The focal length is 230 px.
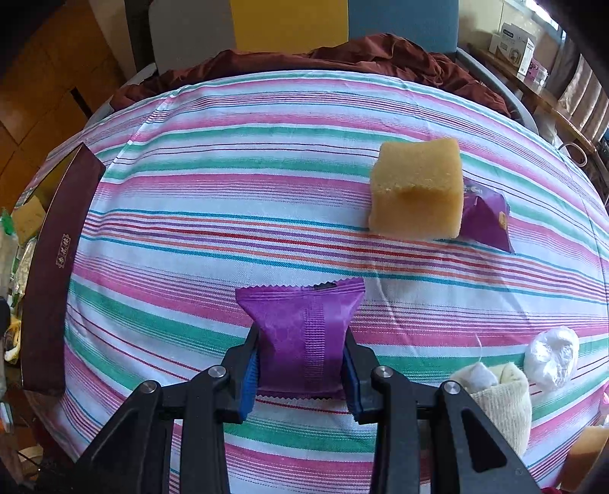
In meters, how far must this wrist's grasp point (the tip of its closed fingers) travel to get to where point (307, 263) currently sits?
0.038

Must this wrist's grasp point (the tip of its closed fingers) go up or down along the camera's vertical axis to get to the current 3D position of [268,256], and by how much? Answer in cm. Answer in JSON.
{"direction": "up", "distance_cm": 4.1}

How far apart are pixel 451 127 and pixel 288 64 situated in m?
0.247

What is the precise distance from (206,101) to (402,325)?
315mm

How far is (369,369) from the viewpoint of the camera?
8.2 centimetres

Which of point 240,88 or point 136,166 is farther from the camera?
point 240,88

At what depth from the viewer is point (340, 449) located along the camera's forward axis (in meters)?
0.095

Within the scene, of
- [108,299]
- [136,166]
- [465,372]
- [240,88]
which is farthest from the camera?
[240,88]

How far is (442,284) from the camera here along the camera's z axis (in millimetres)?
127

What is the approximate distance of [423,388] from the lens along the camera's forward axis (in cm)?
7.1

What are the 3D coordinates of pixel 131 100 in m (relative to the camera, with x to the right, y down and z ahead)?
(-0.391, -0.383, 0.334)

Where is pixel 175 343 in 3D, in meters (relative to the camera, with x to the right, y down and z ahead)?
(-0.076, 0.048, 0.122)

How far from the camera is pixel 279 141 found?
0.181 metres

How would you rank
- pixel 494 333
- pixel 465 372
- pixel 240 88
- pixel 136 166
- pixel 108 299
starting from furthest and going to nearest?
pixel 240 88, pixel 136 166, pixel 108 299, pixel 494 333, pixel 465 372

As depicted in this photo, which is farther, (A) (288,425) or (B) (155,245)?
(B) (155,245)

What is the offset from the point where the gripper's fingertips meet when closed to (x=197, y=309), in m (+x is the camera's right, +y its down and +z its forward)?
(-0.063, -0.010, 0.001)

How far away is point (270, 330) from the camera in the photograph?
91 mm

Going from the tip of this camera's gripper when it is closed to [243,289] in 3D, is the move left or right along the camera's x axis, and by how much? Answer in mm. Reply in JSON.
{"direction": "left", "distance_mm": 26}

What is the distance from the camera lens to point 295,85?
0.223 metres

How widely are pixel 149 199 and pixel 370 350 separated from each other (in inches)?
7.94

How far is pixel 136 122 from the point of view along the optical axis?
0.797 ft

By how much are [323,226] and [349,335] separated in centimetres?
7.3

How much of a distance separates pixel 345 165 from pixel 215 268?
4.77 inches

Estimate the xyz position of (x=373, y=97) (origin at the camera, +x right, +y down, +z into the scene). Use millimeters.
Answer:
(84, -189, 205)

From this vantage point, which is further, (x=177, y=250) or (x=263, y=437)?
(x=177, y=250)

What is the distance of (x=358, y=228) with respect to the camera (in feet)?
0.477

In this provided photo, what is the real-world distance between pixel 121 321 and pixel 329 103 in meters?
0.274
